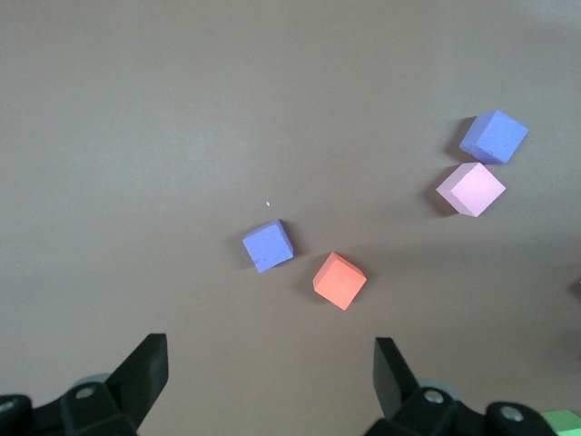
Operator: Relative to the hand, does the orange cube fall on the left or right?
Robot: right
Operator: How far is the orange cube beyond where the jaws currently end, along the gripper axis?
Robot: approx. 395mm
